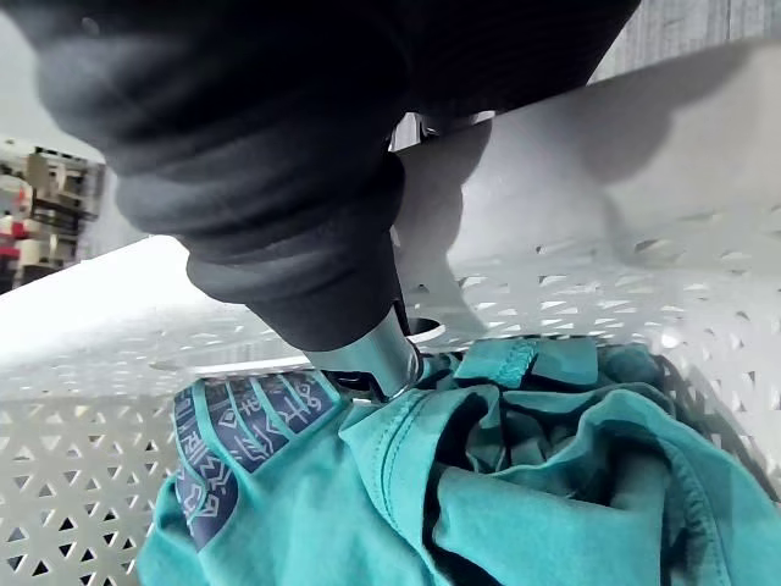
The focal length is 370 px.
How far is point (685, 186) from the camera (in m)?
0.057
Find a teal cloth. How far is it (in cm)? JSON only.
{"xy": [488, 488], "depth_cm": 9.7}
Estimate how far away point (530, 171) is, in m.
0.061
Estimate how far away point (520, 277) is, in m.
0.083
